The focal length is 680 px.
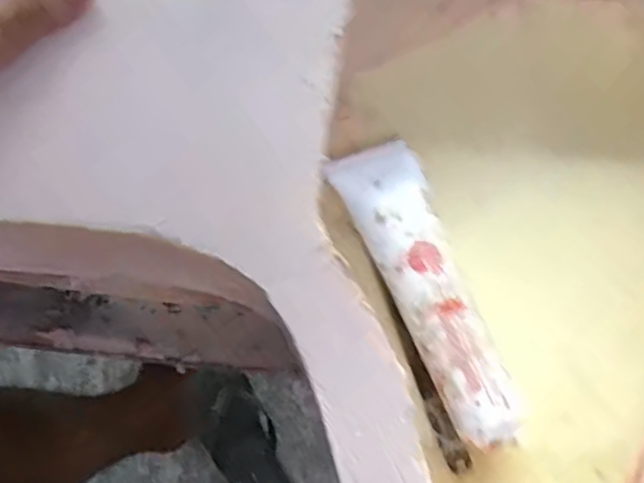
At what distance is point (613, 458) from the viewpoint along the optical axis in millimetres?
350

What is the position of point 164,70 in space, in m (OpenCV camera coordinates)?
(-0.071, -0.078, 0.309)

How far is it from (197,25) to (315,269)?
120 millimetres

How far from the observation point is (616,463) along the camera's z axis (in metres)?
0.349

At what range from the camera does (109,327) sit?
41.9cm

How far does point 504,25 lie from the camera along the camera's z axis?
411mm

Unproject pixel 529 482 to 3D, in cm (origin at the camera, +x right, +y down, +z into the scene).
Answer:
(10.6, 12.3, 34.4)

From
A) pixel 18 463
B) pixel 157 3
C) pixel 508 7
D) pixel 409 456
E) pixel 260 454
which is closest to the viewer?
pixel 409 456

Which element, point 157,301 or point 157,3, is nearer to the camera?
point 157,3

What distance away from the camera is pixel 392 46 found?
39.6 centimetres

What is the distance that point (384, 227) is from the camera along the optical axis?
1.141ft

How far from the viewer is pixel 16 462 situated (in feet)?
1.923

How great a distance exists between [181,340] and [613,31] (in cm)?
32.1

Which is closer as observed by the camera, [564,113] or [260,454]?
[564,113]

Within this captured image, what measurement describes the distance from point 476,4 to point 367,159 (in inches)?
4.82

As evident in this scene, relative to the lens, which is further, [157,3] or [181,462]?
[181,462]

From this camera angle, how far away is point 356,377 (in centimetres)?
27.5

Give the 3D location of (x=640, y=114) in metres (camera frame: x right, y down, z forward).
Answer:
(0.198, -0.079, 0.420)

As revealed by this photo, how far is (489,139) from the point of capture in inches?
16.28

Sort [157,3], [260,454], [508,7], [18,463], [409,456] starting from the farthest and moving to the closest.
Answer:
[260,454] → [18,463] → [508,7] → [157,3] → [409,456]

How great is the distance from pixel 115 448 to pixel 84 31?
44.6 cm

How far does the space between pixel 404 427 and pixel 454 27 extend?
248 mm

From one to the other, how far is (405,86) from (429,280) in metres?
0.129
